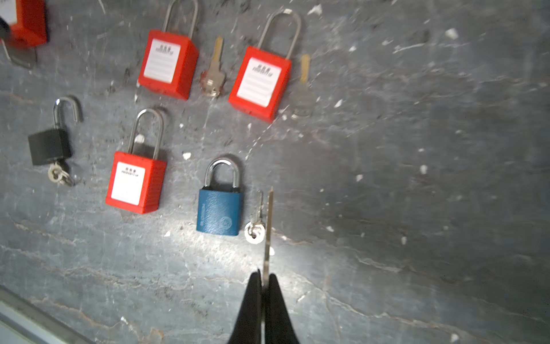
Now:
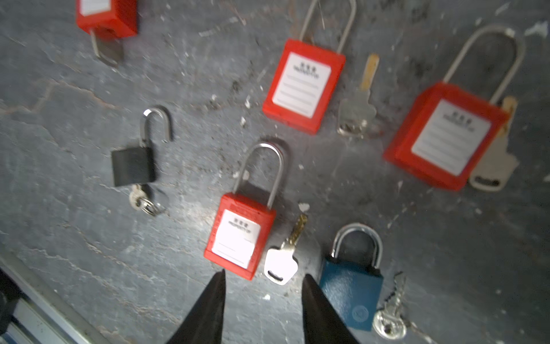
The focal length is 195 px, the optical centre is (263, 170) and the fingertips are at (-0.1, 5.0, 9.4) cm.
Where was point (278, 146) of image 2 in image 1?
[160, 110]
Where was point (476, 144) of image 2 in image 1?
[274, 84]
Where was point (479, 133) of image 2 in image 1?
[274, 76]
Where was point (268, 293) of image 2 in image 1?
[168, 230]
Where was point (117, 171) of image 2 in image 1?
[33, 151]
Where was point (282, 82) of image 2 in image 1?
[149, 60]
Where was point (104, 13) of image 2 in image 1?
[14, 25]
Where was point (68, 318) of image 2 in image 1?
[1, 298]
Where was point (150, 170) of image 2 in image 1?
[65, 147]
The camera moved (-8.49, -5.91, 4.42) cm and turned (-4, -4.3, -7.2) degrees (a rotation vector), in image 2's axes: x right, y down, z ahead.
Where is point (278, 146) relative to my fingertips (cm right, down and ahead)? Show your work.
Same point in image 1: (160, 110)
Lens distortion: small
With the camera's turn undone = (160, 110) rotated by (4, 4.3, 7.2) degrees = (185, 86)
Shift in x = 185 − 278 = -93 px
Pixels from centre = 185 − 263 = -78 px
Depth = (focal length × move right − pixels from centre × move ahead) ÷ shift = (195 × (-8.49) − (-78) × 4.42) ÷ (-93) = (-1655.55 − (-344.76)) ÷ (-93) = -1310.79 ÷ (-93) = 14.1 cm
Right of the camera = (x − centre x) × depth ÷ focal length = (278 − 263) × 14.1 ÷ 195 = 1.1 cm
Down from the camera = (y − centre y) × depth ÷ focal length = (146 − 170) × 14.1 ÷ 195 = -1.7 cm
Offset = (right, down, depth) − fingertips = (1.1, -1.7, 14.1) − (-0.1, 5.0, 9.4) = (1.2, -6.7, 4.7) cm
Between the fingers? no
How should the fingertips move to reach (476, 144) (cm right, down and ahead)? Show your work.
Same point in image 1: (274, 84)
Lens distortion: small
With the camera's turn undone = (274, 84) rotated by (4, 4.3, 7.2) degrees = (301, 69)
Shift in x = 301 − 476 = -175 px
Pixels from centre = 301 − 263 = 38 px
Depth = (focal length × move right − pixels from centre × move ahead) ÷ shift = (195 × (-8.49) − 38 × 4.42) ÷ (-175) = (-1655.55 − 167.96) ÷ (-175) = -1823.51 ÷ (-175) = 10.4 cm
Right of the camera ≈ 11.5 cm
Down from the camera ≈ -1.3 cm
Offset = (right, down, depth) − fingertips = (11.5, -1.3, 10.4) − (-0.1, 5.0, 9.4) = (11.6, -6.3, 1.0) cm
Between the fingers? no
